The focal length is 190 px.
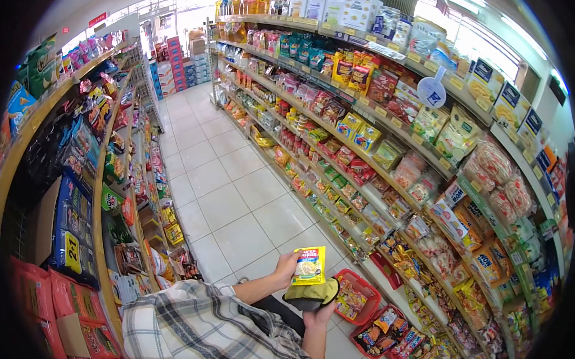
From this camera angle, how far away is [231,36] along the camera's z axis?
1.33m

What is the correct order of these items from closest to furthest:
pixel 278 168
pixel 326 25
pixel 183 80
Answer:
pixel 326 25 → pixel 278 168 → pixel 183 80

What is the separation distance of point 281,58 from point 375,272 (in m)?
1.55

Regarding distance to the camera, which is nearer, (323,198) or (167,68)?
(323,198)

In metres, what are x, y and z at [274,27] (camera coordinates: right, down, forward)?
(-0.111, -1.255, 1.206)

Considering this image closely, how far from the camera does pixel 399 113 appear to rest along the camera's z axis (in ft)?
2.04

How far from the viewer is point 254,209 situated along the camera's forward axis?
1.51 m

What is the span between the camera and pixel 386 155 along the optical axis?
0.78m

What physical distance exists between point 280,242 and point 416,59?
1.39m

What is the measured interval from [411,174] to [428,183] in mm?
99

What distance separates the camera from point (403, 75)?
26.30 inches

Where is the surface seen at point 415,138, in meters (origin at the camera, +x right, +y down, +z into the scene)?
(0.491, -0.162, 0.600)

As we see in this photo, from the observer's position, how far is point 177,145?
1.81m

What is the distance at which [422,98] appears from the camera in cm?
50.8

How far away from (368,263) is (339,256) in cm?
23.9

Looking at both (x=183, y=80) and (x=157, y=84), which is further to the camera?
(x=183, y=80)

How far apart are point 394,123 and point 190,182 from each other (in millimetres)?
1610

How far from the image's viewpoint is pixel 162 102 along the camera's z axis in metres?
2.16

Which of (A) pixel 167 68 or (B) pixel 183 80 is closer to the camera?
(A) pixel 167 68

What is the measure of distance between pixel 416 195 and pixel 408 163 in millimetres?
150

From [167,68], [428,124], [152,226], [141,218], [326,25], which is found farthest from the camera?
[167,68]

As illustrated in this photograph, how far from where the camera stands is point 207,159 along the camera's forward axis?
1.74 meters

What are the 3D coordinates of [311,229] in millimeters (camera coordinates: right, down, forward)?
(191, 397, 1477)
